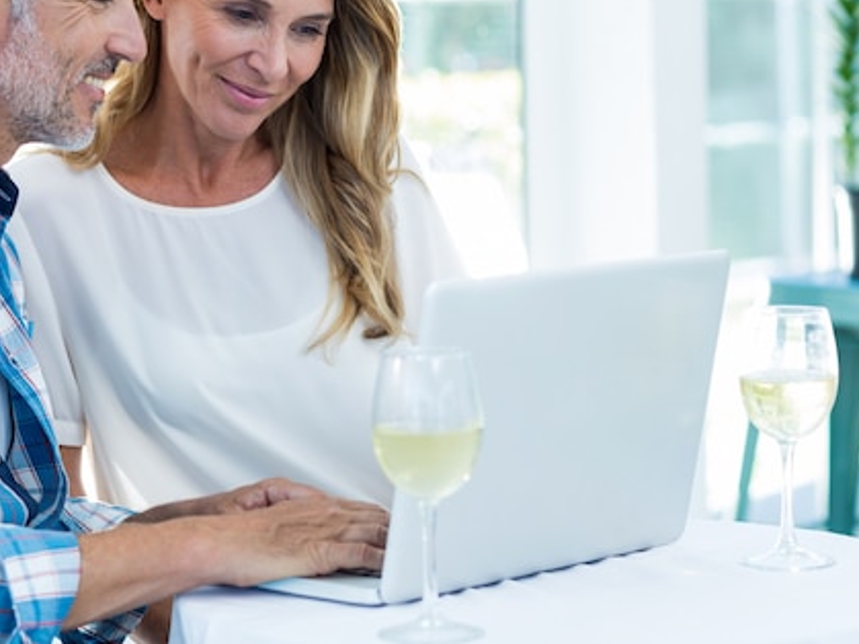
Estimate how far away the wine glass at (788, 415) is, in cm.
285.1
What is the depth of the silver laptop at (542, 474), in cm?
279.1
